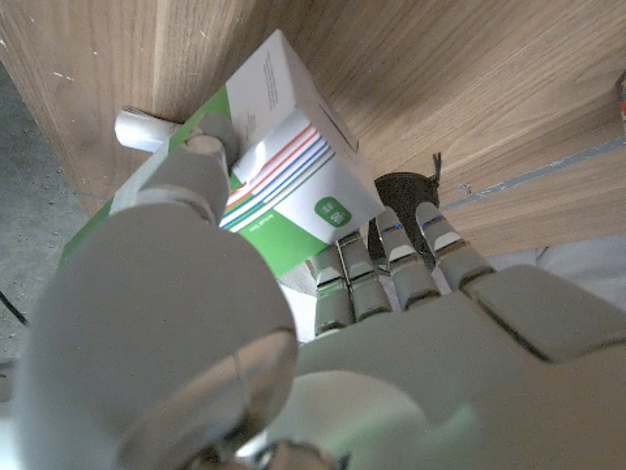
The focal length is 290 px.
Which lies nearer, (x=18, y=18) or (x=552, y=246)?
(x=18, y=18)

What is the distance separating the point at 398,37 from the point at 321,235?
5.27 inches

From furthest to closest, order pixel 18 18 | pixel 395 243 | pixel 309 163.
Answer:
1. pixel 18 18
2. pixel 395 243
3. pixel 309 163

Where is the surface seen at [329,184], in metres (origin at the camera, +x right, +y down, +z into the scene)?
(0.007, -0.019, 0.121)

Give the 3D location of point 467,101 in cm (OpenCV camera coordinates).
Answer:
(12.2, -9.7, 22.3)

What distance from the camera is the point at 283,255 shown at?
149 mm

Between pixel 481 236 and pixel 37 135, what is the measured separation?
0.96m

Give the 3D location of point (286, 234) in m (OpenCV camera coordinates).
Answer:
(-0.012, 0.000, 0.138)

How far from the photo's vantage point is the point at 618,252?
0.41 metres

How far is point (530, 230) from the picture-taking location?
0.43m

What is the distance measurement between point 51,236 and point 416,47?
2.657 feet

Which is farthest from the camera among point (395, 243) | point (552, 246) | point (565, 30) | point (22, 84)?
point (552, 246)

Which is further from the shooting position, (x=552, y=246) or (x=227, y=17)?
(x=552, y=246)

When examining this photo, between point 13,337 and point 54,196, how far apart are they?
27.6 cm

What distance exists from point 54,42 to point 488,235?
565mm

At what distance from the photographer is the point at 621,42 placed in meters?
0.17

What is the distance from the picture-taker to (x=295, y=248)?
14.7 centimetres

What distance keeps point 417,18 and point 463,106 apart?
0.08 m

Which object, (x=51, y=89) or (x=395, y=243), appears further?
(x=51, y=89)

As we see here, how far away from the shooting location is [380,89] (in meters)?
0.23

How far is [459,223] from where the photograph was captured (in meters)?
0.45

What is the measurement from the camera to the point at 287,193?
12.1cm

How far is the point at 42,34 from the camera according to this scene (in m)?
0.23
